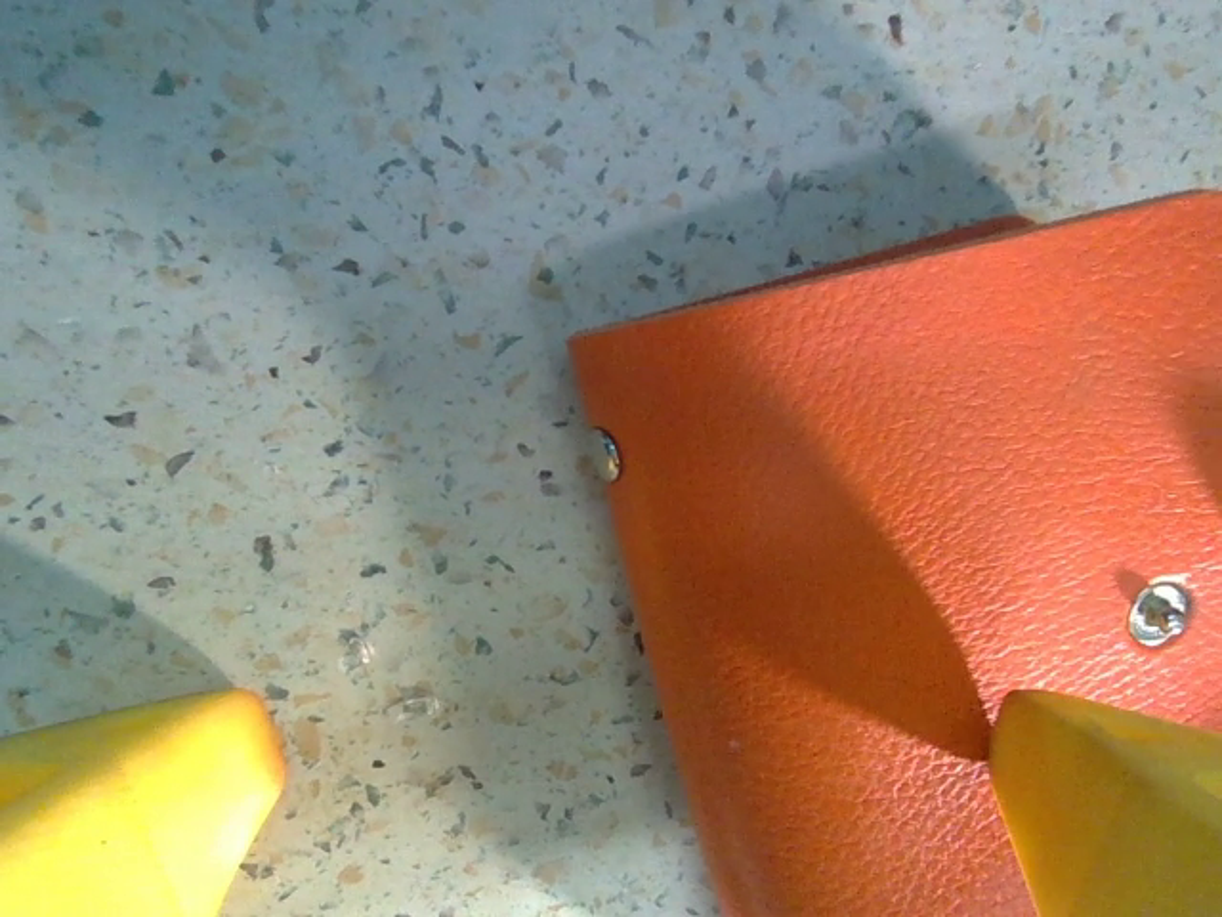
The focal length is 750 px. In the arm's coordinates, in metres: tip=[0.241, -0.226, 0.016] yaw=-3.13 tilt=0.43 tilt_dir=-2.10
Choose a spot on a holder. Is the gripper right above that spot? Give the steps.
Holder: pixel (898, 574)
Going straight down, the gripper lands at: (608, 704)
Gap right in the picture ≈ 0.030 m
Gap up in the picture ≈ 0.022 m
Picture right, in the arm's axes = (cos(yaw), sin(yaw)) = (cos(-3.13), sin(-3.13)) = (-1.000, -0.012)
Picture up, in the arm's axes = (-sin(yaw), cos(yaw)) = (0.012, -1.000)
Move = gap right × picture right + gap up × picture up = 0.030 × (-1.000, -0.012) + 0.022 × (0.012, -1.000) = (-0.030, -0.022) m
Goal = tip + move = (0.241, -0.226) + (-0.030, -0.022) = (0.211, -0.248) m
Length of the move = √((-0.030)² + (-0.022)²) = 0.037 m
Lined up (within 0.02 m)? 0.037 ≥ 0.02, so no
